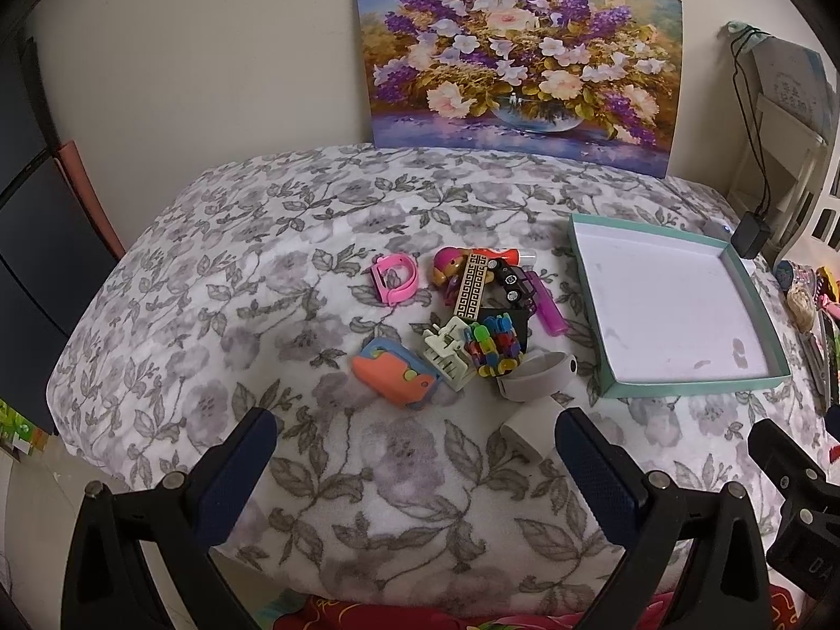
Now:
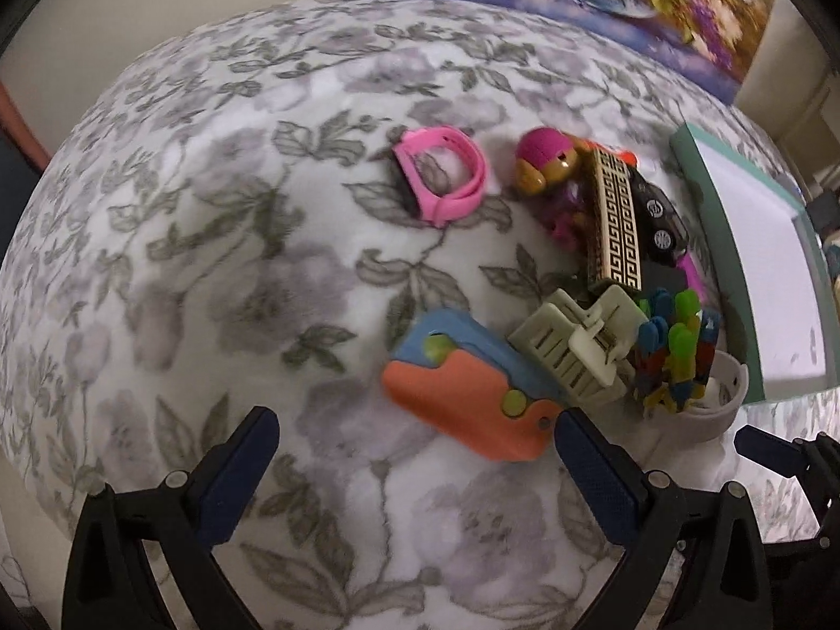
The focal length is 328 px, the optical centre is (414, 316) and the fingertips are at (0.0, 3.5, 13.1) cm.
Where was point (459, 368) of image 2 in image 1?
[385, 359]
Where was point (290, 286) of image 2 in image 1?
[317, 332]
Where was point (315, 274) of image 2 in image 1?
[329, 327]
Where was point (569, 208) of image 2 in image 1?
[453, 288]
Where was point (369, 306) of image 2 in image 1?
[353, 341]
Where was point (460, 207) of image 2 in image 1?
[400, 294]
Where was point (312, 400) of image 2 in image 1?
[321, 381]
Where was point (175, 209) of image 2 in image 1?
[255, 292]
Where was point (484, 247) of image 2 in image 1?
[413, 314]
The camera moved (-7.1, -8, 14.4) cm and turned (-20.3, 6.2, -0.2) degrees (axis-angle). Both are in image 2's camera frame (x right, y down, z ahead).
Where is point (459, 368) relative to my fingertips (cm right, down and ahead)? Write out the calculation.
Same point in image 1: (385, 359)
Lens distortion: small
With the camera's turn undone = (385, 359) rotated by (20.3, -6.2, 0.2) degrees = (348, 241)
Parallax in y = 241 - 368 = -127 px
Pixels from centre = 241 - 316 = -75 px
Depth = (focal length * move down - pixels from centre * move ahead) / parallax = (328 * (-8) - (-75) * 14.4) / (-127) = (-2624 - (-1080)) / (-127) = -1544 / (-127) = 12.2 cm
Right of the camera = (x - centre x) * depth / focal length = (459 - 414) * 12.2 / 328 = 1.7 cm
Down from the camera = (y - centre y) * depth / focal length = (368 - 316) * 12.2 / 328 = 1.9 cm
From the fingertips = (right, down, depth) - fingertips = (1.7, 1.9, 12.2) - (0.0, 3.5, 13.1) = (1.7, -1.6, -0.9) cm
If I closed now, would that point be between the fingertips? maybe
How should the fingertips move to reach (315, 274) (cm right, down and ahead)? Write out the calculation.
Same point in image 1: (329, 327)
Lens distortion: small
With the camera's turn undone = (329, 327) rotated by (20.3, -6.2, 0.2) degrees = (284, 205)
Parallax in y = 205 - 274 = -69 px
Pixels from centre = 205 - 316 = -111 px
Depth = (focal length * move down - pixels from centre * move ahead) / parallax = (328 * (-8) - (-111) * 14.4) / (-69) = (-2624 - (-1598.4)) / (-69) = -1025.6 / (-69) = 14.9 cm
Right of the camera = (x - centre x) * depth / focal length = (315 - 414) * 14.9 / 328 = -4.5 cm
Down from the camera = (y - centre y) * depth / focal length = (274 - 316) * 14.9 / 328 = -1.9 cm
From the fingertips = (right, down, depth) - fingertips = (-4.5, -1.9, 14.9) - (0.0, 3.5, 13.1) = (-4.5, -5.4, 1.8) cm
If I closed now, would that point be between the fingertips? no
